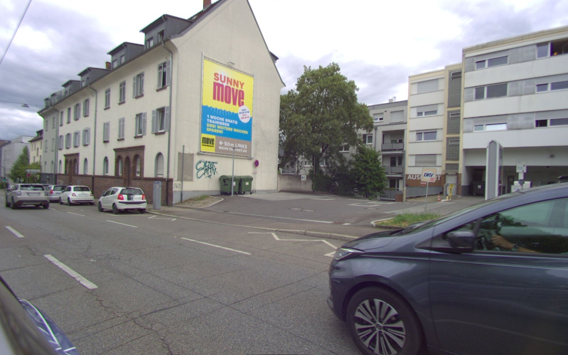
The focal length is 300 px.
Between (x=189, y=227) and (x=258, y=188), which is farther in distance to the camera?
(x=258, y=188)

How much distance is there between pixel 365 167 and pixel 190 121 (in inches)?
725

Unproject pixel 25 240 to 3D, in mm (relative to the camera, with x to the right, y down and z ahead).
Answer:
(-6783, 1671, 7882)

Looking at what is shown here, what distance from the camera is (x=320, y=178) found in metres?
31.9

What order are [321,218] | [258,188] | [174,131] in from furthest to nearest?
[258,188] → [174,131] → [321,218]

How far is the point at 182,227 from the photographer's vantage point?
11.7 m

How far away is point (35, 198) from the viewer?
1706 centimetres

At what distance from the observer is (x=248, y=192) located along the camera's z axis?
2309 centimetres

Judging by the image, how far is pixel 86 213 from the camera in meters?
17.6

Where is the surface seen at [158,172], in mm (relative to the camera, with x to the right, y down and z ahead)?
(-8705, -269, 21235)

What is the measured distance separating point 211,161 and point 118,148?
10077mm

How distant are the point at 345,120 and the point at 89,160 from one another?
1050 inches

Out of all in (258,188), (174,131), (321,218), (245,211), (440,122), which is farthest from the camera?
(440,122)

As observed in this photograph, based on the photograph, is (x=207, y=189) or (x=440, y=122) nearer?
(x=207, y=189)

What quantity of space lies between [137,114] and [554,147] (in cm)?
3329

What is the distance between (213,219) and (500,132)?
24.7 meters

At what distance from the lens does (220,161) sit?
73.1 feet

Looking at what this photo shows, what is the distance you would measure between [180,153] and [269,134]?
8830mm

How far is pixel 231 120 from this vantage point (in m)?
22.8

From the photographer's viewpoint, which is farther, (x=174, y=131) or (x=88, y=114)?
(x=88, y=114)

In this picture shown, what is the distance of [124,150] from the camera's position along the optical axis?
2448cm

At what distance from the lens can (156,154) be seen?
21.1 meters

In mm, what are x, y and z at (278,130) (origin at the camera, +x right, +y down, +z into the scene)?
(-116, -4145, 27129)
